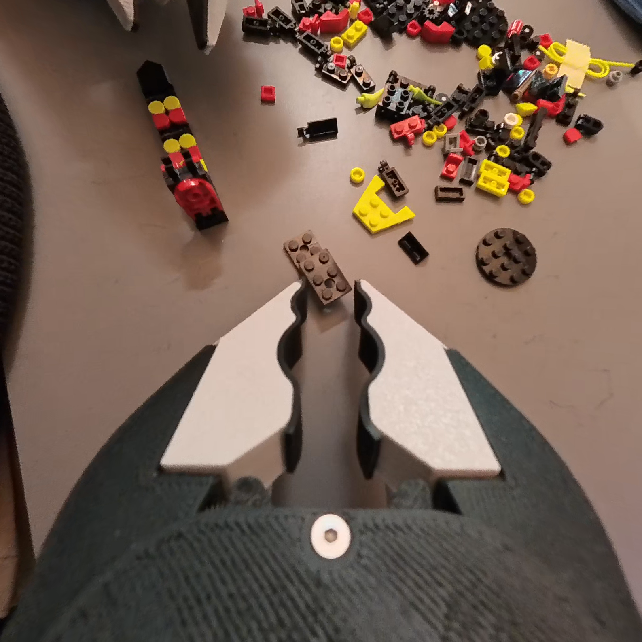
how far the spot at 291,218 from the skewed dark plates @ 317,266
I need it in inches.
1.4in.
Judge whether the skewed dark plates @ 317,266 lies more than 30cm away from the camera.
Nope.
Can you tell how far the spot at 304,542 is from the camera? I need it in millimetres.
50mm.
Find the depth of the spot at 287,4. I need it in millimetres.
195mm.
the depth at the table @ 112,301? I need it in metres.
0.163m.
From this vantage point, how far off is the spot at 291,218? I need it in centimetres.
17.3cm.
